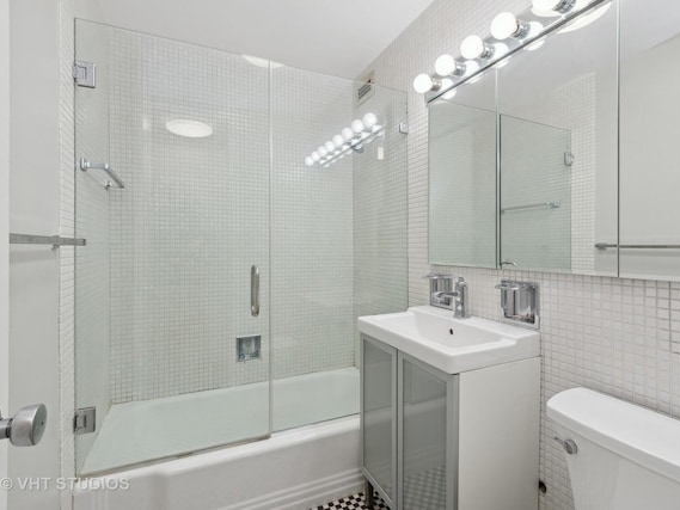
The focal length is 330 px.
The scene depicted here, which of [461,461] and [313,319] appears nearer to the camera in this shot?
[461,461]

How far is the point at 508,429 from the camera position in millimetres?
1150

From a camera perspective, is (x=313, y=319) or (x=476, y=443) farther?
(x=313, y=319)

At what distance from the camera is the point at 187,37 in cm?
206

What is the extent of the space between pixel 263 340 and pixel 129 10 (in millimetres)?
1979

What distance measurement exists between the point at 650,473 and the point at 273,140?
2066 mm

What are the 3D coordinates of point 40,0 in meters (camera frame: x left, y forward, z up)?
(0.99, 1.11, 0.84)

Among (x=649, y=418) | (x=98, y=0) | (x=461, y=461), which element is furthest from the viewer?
(x=98, y=0)

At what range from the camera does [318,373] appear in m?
2.23

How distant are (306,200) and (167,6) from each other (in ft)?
4.10

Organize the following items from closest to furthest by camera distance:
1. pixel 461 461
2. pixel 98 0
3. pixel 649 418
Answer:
pixel 649 418
pixel 461 461
pixel 98 0

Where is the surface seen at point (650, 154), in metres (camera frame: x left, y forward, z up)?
(-0.88, 0.94, 0.28)

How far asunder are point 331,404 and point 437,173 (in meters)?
1.49

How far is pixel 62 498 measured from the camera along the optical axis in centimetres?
126

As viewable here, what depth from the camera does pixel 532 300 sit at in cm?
129

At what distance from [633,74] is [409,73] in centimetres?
128

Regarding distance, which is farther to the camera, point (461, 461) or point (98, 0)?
point (98, 0)

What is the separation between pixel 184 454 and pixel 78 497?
38cm

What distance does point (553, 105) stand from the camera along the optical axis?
1.21 metres

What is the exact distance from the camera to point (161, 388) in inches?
75.2

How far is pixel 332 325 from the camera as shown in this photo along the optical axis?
2.29 m

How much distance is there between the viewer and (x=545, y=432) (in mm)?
1228

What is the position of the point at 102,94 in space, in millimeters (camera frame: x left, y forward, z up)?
(1163, 1643, 784)
